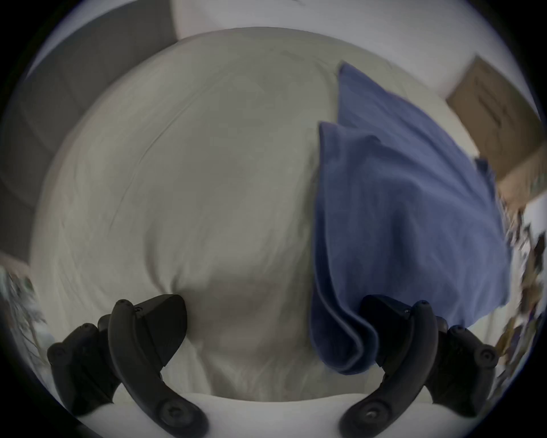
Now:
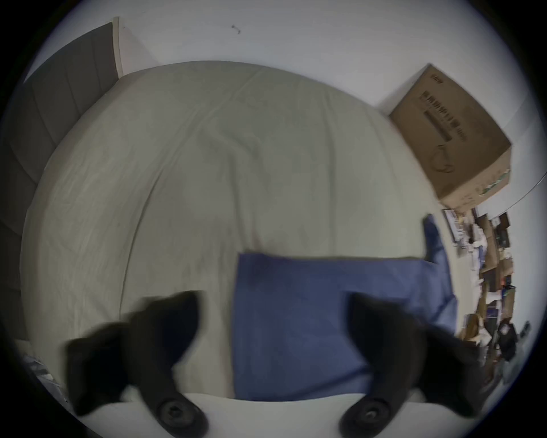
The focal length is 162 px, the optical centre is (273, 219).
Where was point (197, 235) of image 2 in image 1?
[282, 78]
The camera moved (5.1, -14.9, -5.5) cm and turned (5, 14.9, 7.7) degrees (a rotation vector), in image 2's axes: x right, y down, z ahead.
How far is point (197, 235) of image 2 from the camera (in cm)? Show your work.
Match in image 1: (282, 78)
Lens distortion: too large to triangulate
Depth ≈ 18.5 cm
